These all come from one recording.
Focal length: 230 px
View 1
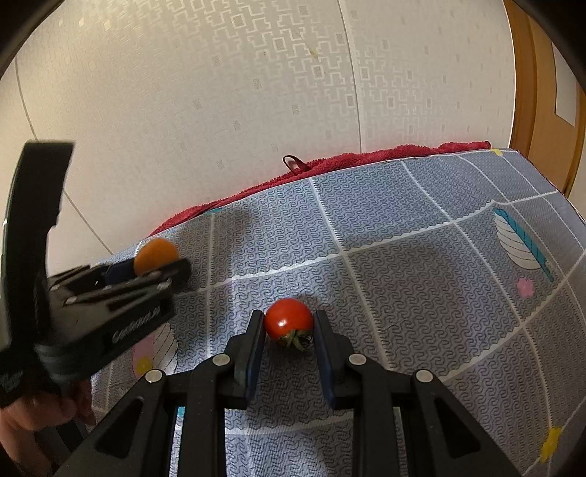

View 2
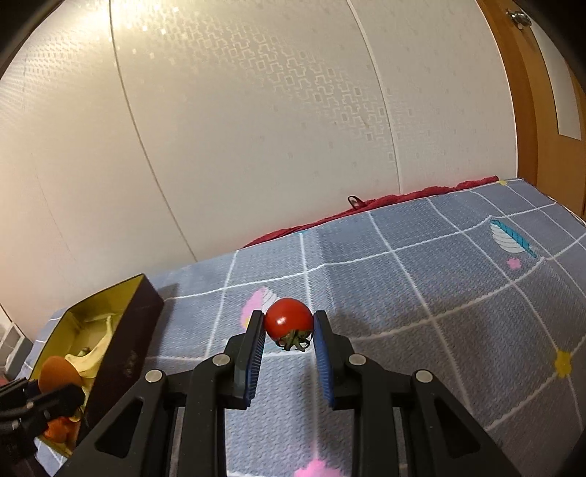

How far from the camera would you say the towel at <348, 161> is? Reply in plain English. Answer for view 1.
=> 23.0 cm or so.
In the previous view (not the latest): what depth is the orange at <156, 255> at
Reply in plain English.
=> The camera is 16.2 cm from the orange at <156, 255>.
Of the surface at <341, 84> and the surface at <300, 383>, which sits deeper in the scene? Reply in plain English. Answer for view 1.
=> the surface at <341, 84>
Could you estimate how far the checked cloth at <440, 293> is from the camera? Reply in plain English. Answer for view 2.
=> It's roughly 17.4 cm from the lens.
